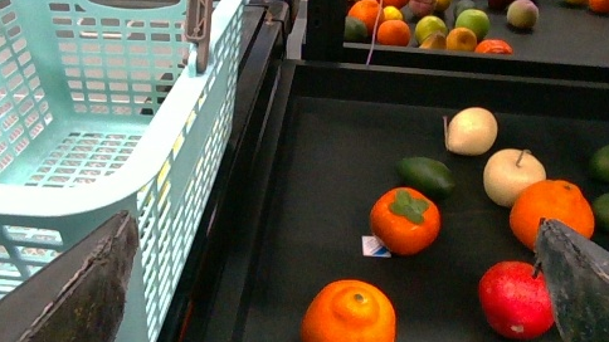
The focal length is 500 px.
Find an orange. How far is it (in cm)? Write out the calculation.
Position in the image: (349, 330)
Opposite edges: (301, 331), (396, 331)
Span in pixels = 396 - 301 = 95 px
Physical span ≈ 9.0 cm
Distance from the camera = focal length * physical span / span in pixels = 500 * 9.0 / 95 = 47.4 cm
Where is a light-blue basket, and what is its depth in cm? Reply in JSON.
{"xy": [40, 108], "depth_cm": 54.9}
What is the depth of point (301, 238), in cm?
64.8
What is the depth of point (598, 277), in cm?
8.2
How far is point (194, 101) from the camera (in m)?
0.260
